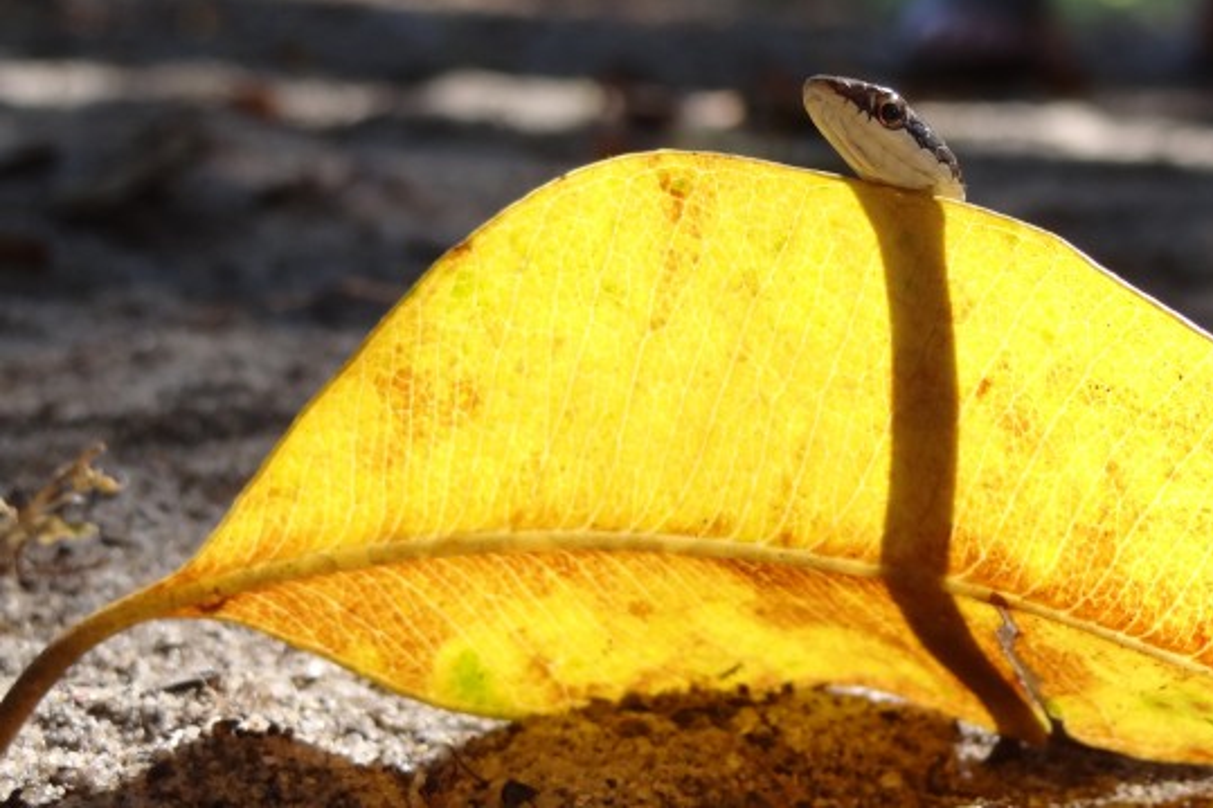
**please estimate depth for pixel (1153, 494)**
44.8 in.

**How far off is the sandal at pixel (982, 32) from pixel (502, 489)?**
49.1 in.

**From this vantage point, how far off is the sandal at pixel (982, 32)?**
92.3 in.

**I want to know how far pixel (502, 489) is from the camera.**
45.2 in.

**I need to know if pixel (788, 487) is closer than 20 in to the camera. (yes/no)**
No.

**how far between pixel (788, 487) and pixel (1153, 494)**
5.2 in.

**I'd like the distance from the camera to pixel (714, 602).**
45.7 in.

